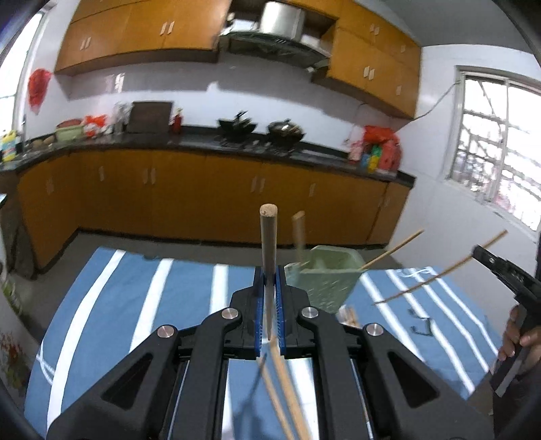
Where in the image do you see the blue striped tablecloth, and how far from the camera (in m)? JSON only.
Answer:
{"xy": [112, 305], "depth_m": 0.283}

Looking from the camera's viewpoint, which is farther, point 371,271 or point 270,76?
point 270,76

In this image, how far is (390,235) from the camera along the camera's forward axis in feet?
6.49

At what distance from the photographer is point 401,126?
183.5 cm

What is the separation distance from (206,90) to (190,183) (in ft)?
2.96

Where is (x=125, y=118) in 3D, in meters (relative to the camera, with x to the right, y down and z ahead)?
(-1.274, -0.894, 1.365)

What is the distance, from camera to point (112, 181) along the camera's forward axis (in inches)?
45.33

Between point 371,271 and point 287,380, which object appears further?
point 371,271

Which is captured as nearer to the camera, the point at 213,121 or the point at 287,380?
the point at 287,380

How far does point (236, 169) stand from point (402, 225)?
5.662 feet

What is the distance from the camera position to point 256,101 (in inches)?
64.97

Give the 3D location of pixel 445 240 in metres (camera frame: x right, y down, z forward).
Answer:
(1.526, 0.184, 1.333)

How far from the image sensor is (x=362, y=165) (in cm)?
195.1

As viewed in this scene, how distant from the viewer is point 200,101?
1541mm

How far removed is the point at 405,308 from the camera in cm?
43.5

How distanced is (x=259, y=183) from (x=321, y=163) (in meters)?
0.47

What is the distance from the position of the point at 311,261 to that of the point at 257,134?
5.379 ft

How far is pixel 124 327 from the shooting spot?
0.843 ft
